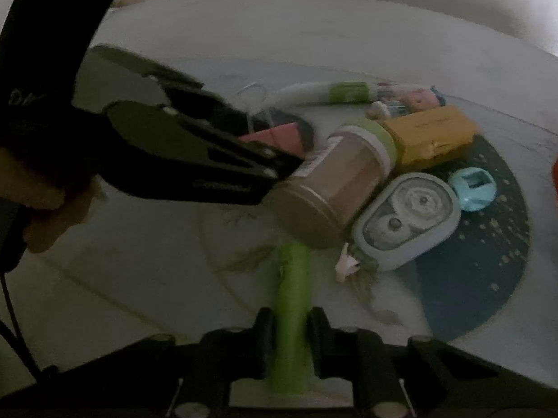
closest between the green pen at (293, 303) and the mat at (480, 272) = green pen
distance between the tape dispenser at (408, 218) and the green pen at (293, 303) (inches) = 4
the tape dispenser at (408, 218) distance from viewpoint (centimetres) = 19
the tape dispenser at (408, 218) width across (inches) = 2
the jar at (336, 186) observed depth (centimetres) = 18
